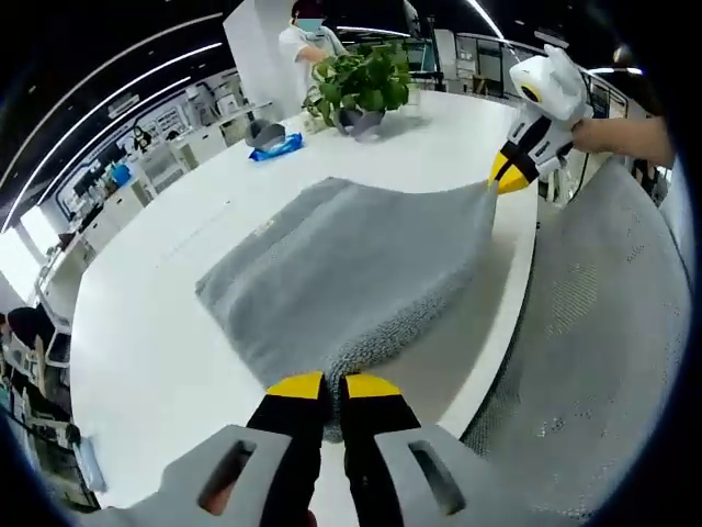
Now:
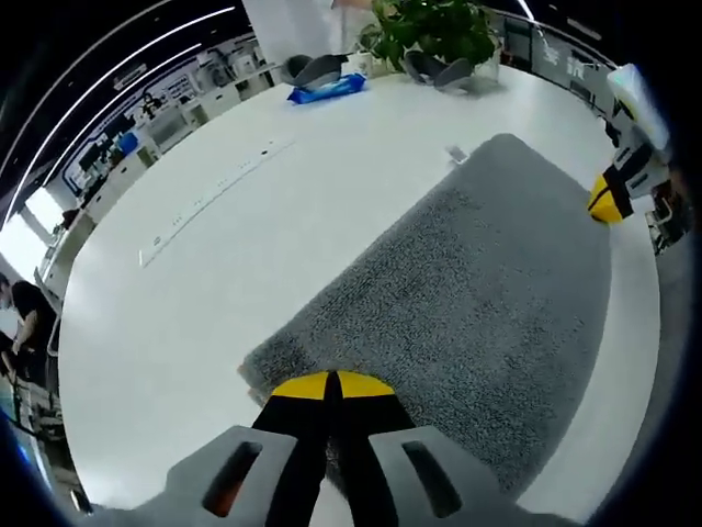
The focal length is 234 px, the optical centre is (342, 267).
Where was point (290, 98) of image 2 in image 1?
[250, 157]
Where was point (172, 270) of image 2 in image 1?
[175, 269]
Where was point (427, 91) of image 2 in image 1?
[348, 142]
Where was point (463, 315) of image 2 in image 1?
[289, 271]
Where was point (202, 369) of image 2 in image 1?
[187, 308]
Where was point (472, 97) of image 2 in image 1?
[381, 141]
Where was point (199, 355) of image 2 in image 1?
[186, 303]
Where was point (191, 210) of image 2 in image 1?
[185, 237]
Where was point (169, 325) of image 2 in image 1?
[172, 294]
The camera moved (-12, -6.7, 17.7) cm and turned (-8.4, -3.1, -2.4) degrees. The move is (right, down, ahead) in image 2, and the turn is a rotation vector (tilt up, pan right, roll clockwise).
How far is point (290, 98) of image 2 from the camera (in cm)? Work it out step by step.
Same point in image 1: (250, 157)
Lens distortion: too large to triangulate
Depth by eye ≈ 41.7 cm
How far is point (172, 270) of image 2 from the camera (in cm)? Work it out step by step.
Same point in image 1: (175, 269)
Lens distortion: too large to triangulate
Depth by eye ≈ 20.7 cm
